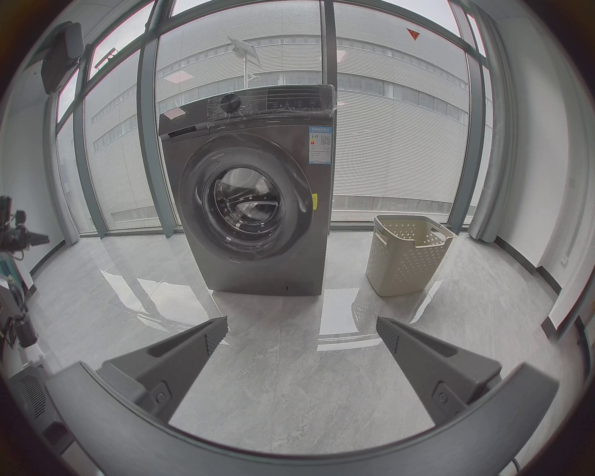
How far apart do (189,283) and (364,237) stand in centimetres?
129.6

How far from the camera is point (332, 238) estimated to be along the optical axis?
1261 mm

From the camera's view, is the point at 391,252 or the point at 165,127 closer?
the point at 165,127

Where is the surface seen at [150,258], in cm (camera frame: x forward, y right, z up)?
(102.8, -120.7, -16.8)

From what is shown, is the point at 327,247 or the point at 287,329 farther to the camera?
the point at 327,247

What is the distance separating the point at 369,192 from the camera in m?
1.25

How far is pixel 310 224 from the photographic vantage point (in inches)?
22.13

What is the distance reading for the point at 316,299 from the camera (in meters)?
0.76

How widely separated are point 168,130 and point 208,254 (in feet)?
1.66

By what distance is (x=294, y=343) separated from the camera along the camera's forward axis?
1.854ft

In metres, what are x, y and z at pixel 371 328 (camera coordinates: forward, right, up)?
(0.602, 0.321, -0.393)

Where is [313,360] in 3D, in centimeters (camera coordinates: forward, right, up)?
(50.5, 6.0, -45.4)

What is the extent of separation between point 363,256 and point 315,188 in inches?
28.73

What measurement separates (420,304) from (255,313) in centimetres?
83.6

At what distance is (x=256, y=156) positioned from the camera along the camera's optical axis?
0.46 metres

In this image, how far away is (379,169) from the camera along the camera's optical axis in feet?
3.75

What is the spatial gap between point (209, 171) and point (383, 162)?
4.031ft

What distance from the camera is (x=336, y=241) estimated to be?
122.4cm

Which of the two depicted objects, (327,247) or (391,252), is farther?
(327,247)

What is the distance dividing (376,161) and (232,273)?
1258 mm

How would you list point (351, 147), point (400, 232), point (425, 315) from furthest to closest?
point (351, 147) → point (400, 232) → point (425, 315)

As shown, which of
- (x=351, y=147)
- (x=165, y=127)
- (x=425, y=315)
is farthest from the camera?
(x=351, y=147)

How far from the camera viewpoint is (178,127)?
38.2 cm
